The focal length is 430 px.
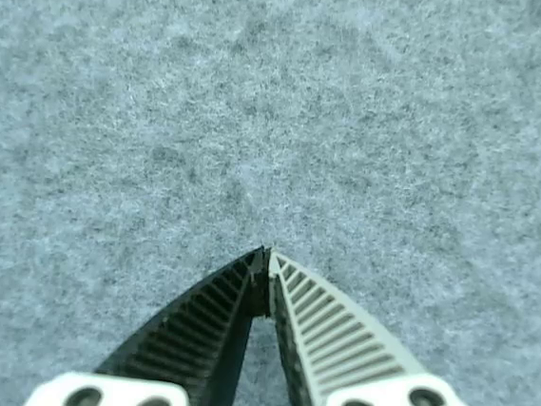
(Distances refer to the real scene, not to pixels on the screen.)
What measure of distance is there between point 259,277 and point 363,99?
0.066m

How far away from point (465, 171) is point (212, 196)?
0.267 feet

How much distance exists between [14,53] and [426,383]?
0.146m

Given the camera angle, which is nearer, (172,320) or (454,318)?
(172,320)

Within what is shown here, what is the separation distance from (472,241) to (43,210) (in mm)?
134

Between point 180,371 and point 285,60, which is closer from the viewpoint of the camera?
point 180,371

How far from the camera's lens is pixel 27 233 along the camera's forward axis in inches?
5.28

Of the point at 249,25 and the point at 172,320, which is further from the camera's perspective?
the point at 249,25

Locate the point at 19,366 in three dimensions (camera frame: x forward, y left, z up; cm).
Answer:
(13.2, 7.6, -4.9)

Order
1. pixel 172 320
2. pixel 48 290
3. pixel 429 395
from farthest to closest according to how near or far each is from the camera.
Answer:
pixel 48 290 > pixel 172 320 > pixel 429 395

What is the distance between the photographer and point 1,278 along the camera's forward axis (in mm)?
133

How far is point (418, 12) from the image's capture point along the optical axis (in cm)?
13.9

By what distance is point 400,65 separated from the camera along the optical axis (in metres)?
0.138

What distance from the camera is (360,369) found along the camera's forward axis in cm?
7.9

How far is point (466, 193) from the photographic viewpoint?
13.7cm

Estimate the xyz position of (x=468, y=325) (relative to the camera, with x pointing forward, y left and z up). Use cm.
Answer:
(13.5, -6.2, -3.9)

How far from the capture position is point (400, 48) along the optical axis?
0.139 metres

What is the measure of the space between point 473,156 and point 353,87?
4.5 centimetres

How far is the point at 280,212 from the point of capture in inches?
5.33

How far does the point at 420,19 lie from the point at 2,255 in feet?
0.496

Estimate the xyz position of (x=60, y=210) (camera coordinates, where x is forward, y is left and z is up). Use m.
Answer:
(0.134, 0.065, -0.002)

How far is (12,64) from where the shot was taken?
0.136 metres

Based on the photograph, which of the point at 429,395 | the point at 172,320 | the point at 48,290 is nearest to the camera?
the point at 429,395
